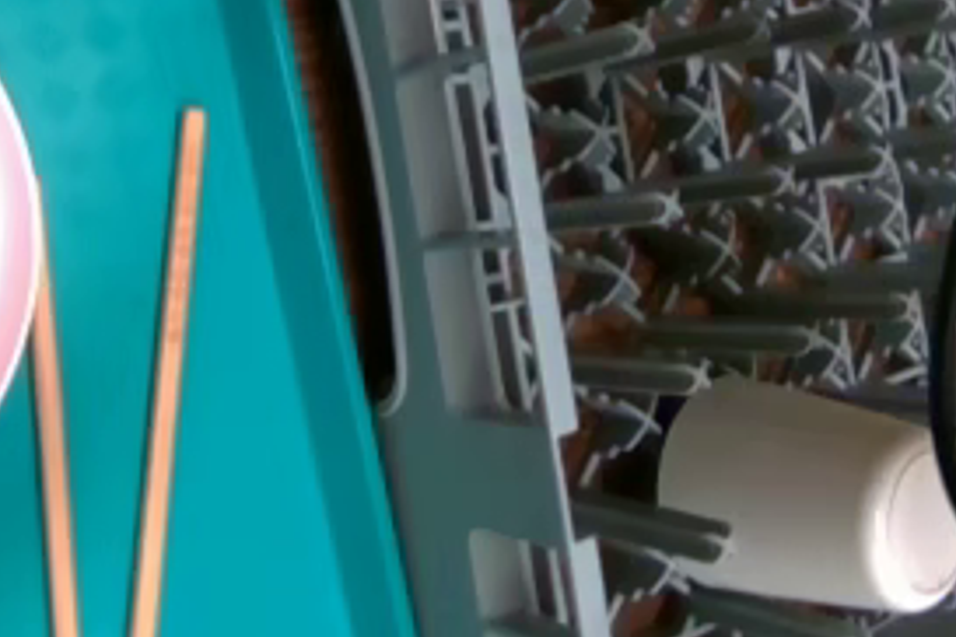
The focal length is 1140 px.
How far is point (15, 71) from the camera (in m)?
0.332
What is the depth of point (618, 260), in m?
0.429
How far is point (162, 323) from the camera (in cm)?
34.6
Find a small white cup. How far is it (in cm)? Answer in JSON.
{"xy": [789, 463], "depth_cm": 36.9}
